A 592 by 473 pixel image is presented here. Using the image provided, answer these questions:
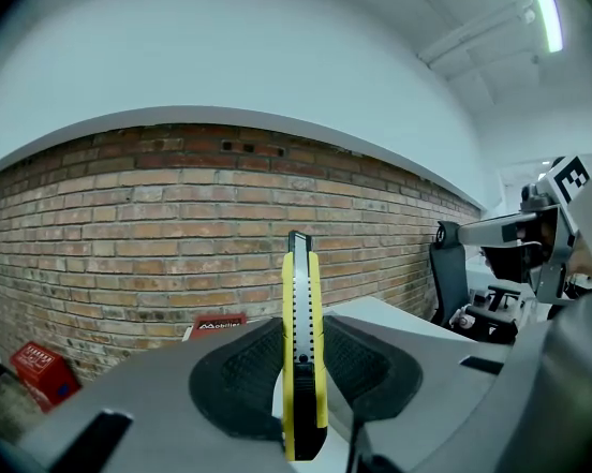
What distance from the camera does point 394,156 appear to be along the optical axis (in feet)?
2.031

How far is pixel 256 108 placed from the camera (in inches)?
15.16

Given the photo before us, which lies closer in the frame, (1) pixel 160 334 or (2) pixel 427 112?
(1) pixel 160 334

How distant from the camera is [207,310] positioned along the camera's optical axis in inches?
18.75

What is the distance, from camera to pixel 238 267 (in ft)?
1.690

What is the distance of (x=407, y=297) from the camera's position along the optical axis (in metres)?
0.854

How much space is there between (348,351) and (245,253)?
0.494 metres

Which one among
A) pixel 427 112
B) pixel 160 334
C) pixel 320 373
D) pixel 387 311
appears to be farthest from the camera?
pixel 427 112

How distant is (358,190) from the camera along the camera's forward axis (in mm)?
687

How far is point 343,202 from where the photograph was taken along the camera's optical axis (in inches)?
25.93

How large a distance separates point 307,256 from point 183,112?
0.539 metres

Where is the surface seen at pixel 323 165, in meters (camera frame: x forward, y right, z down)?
(0.620, 0.110, -0.287)

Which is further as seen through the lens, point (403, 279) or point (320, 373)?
point (403, 279)

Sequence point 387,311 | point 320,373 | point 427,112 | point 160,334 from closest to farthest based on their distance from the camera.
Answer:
point 320,373
point 160,334
point 387,311
point 427,112

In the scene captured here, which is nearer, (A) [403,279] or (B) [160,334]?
(B) [160,334]

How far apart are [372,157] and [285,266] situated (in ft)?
2.473

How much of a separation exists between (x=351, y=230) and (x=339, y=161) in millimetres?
301

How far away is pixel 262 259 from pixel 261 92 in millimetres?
528

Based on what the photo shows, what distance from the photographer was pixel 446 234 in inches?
28.37

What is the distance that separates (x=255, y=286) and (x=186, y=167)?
1.513ft

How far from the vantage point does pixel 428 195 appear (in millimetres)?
918

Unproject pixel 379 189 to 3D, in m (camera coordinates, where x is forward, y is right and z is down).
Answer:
(0.733, 0.410, -0.236)

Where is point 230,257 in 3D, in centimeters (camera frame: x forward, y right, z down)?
(50.6, -21.6, 7.0)
